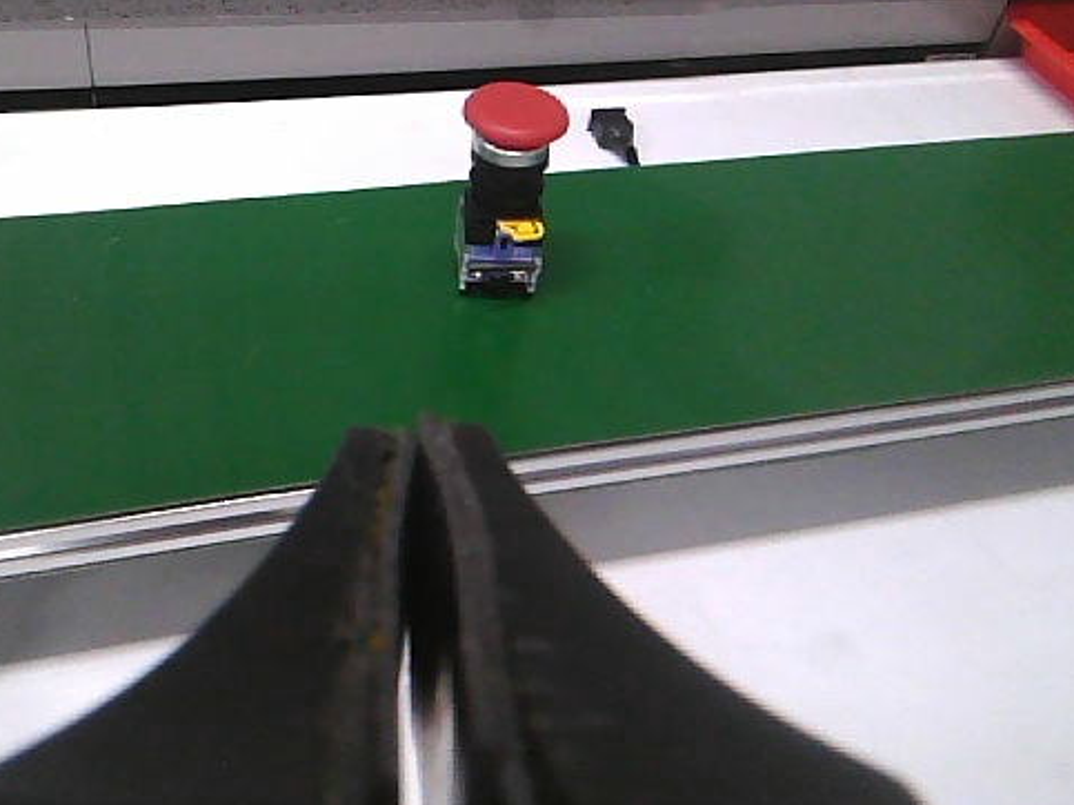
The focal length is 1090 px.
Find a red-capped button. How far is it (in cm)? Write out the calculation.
Location: (512, 114)
Edges: (465, 116), (568, 116)
Size in the image = 568 − 465 = 103 px
Physical size ≈ 3.6 cm
Depth = focal length × physical size / size in the image = 1090 × 3.6 / 103 = 38.1 cm
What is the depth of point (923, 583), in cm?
41.7
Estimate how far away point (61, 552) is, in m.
0.334
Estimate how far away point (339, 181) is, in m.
0.580
